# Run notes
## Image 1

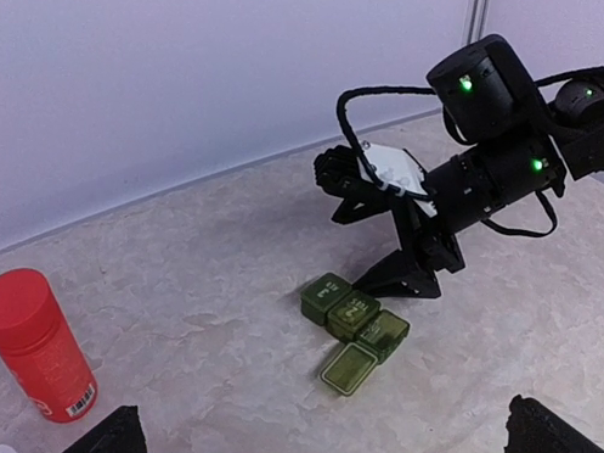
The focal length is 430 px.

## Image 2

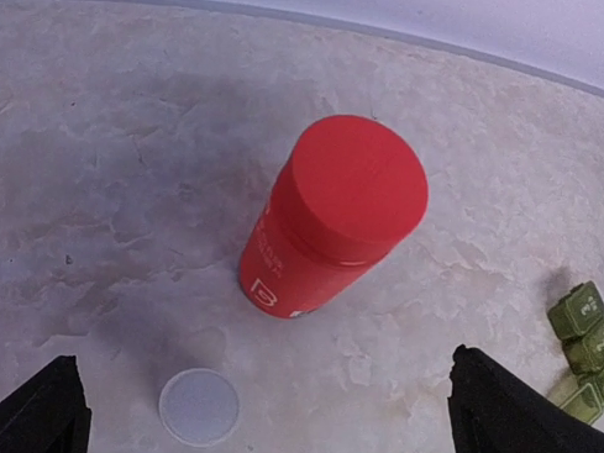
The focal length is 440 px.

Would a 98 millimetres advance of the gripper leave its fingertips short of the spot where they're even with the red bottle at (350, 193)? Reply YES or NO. NO
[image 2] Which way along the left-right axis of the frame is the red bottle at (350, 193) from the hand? right
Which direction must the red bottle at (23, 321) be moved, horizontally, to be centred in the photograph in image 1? right
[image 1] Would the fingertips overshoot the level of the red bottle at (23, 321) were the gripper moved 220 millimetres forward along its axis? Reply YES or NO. YES
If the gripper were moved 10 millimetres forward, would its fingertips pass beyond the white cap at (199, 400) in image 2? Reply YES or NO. NO
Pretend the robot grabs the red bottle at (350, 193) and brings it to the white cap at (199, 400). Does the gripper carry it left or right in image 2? left
